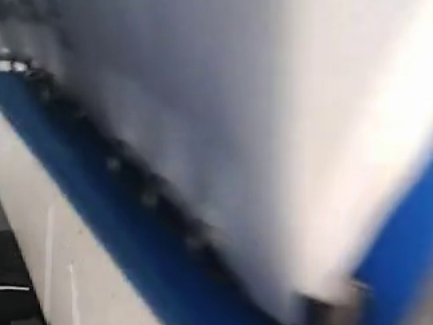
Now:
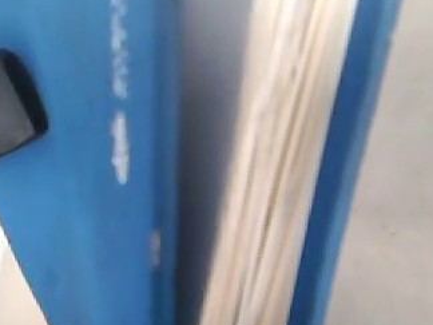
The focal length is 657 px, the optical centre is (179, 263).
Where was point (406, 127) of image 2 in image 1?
out of view
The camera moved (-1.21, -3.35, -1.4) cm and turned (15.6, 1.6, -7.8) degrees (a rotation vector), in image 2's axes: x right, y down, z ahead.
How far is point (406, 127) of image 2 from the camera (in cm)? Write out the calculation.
In image 1: out of view, so can't triangulate
Estimated depth ~ 18.9 cm
